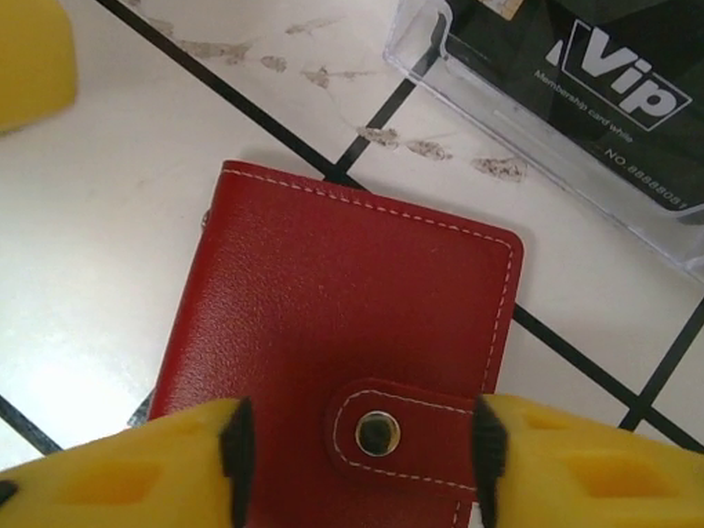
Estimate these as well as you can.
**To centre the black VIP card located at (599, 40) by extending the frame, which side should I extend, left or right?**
Right

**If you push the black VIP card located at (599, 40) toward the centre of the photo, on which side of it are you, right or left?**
Right

